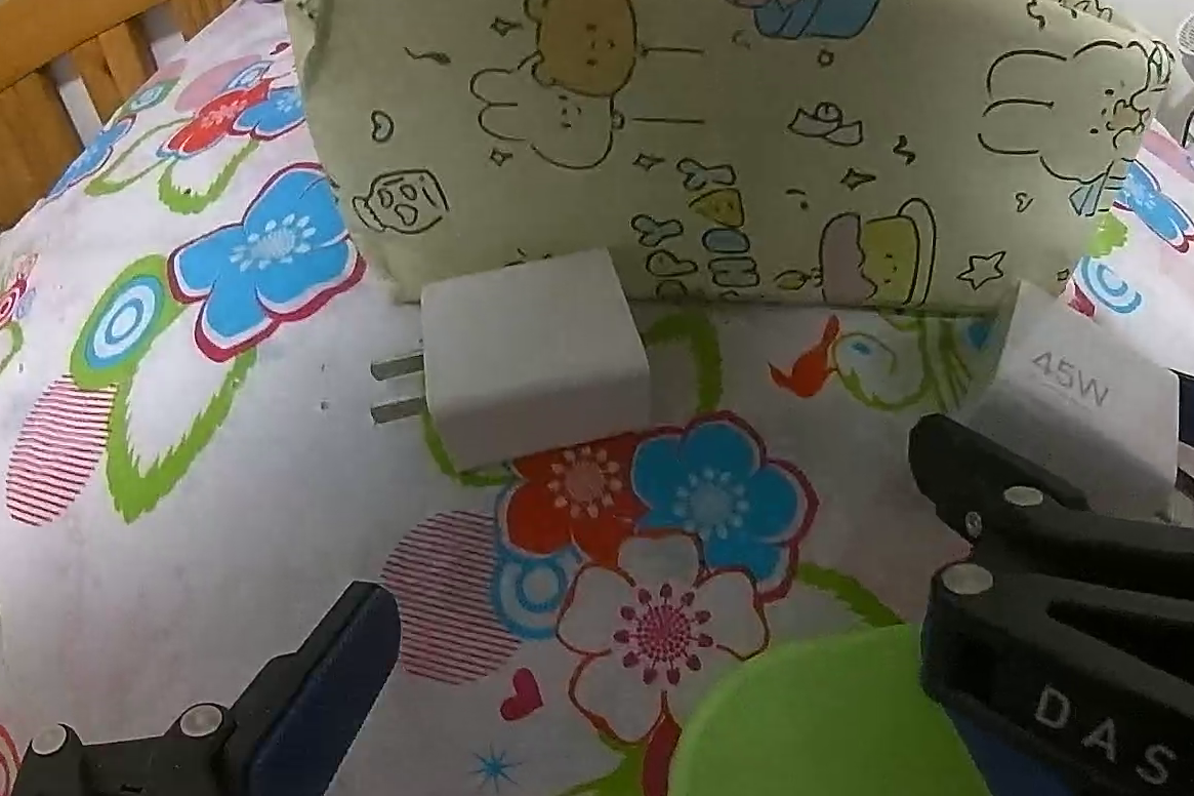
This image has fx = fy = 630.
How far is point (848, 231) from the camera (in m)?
0.139
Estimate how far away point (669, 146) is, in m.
0.120
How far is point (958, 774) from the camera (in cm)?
9.5
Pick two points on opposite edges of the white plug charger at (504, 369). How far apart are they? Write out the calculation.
Physical span ~ 4.2 cm
Edges: (482, 273), (525, 454)
Span in pixels = sqrt((525 - 482)**2 + (454 - 273)**2) = 186 px
